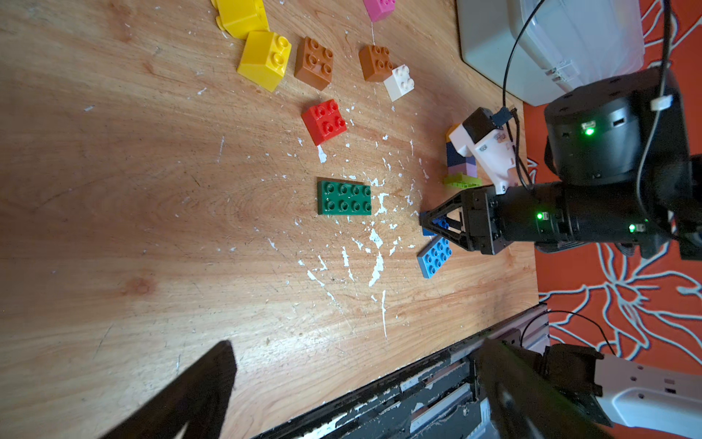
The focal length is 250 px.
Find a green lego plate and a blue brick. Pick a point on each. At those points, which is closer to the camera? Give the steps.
Green lego plate: pixel (342, 198), depth ~ 25.6 cm
Blue brick: pixel (435, 255), depth ~ 34.4 cm
Comparison: 25.6 < 34.4
Answer: green lego plate
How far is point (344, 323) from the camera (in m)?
0.255
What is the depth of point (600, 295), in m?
0.568
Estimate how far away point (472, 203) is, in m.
0.262
